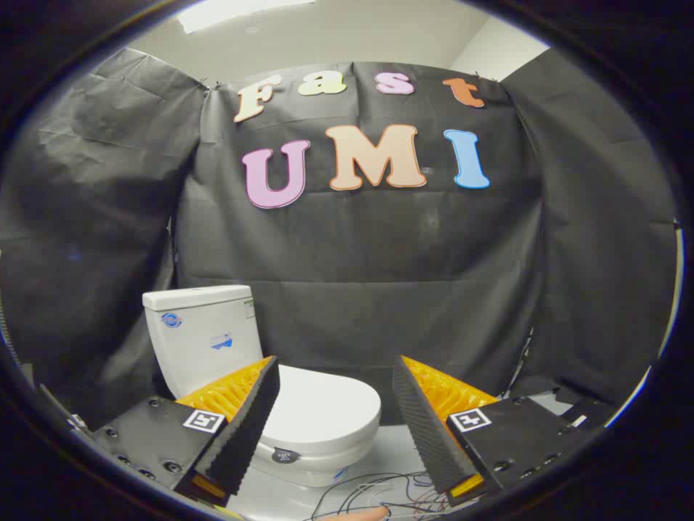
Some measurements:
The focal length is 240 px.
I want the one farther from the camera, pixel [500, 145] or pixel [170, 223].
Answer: Pixel [170, 223].
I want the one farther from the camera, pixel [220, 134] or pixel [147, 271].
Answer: Pixel [220, 134].
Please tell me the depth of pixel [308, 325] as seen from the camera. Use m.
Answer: Approx. 0.846 m.
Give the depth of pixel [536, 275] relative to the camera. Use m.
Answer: Approx. 0.739 m.
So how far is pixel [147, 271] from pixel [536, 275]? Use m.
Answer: Approx. 1.556 m.
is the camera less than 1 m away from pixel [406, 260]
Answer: Yes.
